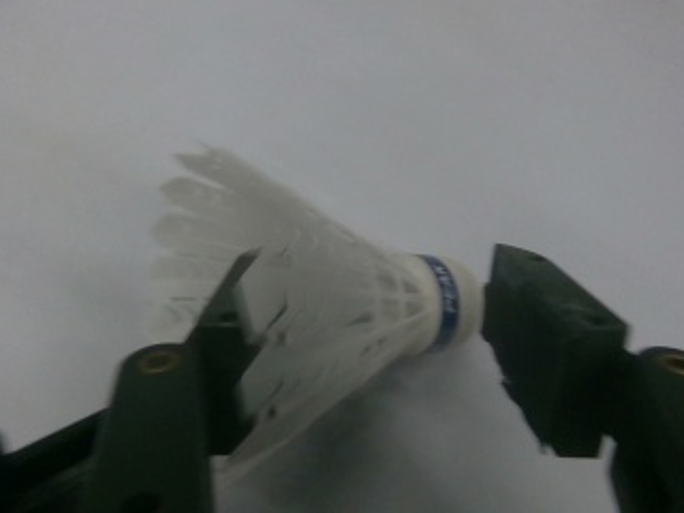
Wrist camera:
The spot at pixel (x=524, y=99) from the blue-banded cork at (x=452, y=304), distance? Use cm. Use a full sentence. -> The blue-banded cork at (x=452, y=304) lies at a distance from the spot at pixel (x=524, y=99) of about 14.0 centimeters.
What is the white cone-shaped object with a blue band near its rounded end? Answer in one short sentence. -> It is a badminton shuttlecock.
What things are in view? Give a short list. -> shuttlecock, two dark gripper fingers, pale surface
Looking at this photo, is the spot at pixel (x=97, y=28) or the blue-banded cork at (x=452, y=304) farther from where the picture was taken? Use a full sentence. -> Comparing how far the spot at pixel (x=97, y=28) and the blue-banded cork at (x=452, y=304) are from the camera, the farther is the spot at pixel (x=97, y=28).
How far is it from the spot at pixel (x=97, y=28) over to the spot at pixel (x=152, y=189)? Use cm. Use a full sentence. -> Going straight from the spot at pixel (x=97, y=28) to the spot at pixel (x=152, y=189) covers 7.0 centimeters.
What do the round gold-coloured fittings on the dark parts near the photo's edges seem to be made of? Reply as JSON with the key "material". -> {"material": "metal"}
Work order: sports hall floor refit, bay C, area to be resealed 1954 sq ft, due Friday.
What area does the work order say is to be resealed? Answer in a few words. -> 1954 sq ft
